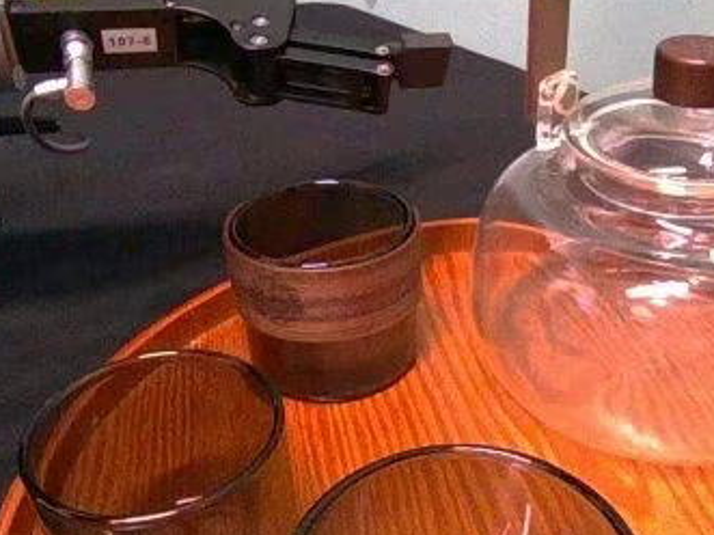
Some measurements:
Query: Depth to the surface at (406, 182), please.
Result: 0.484 meters
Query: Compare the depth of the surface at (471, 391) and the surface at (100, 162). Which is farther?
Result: the surface at (100, 162)
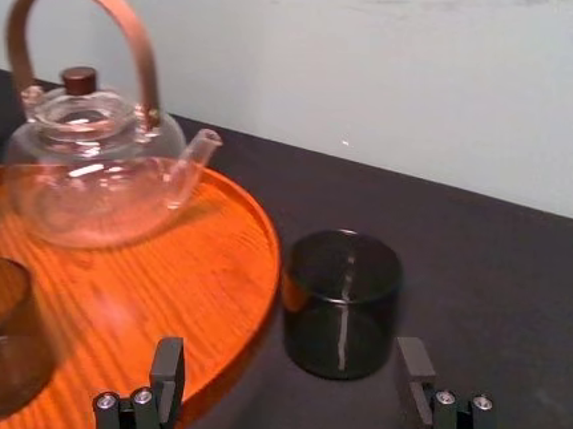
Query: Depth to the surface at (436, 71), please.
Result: 0.453 meters
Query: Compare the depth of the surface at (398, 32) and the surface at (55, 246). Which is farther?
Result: the surface at (398, 32)
